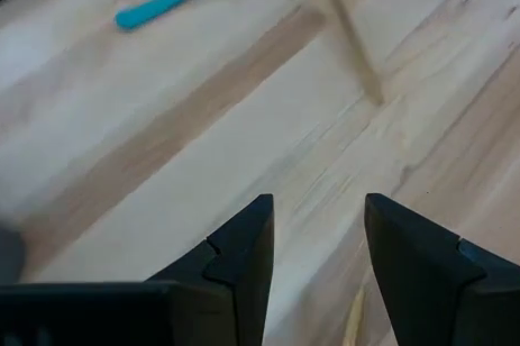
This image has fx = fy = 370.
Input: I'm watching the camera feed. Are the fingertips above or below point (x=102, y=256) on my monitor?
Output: above
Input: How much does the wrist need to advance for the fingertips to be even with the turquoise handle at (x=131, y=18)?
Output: about 7.1 inches
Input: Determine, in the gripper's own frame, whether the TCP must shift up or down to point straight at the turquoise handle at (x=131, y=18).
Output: up
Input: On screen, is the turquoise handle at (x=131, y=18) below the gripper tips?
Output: no
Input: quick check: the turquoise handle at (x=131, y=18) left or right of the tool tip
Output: left
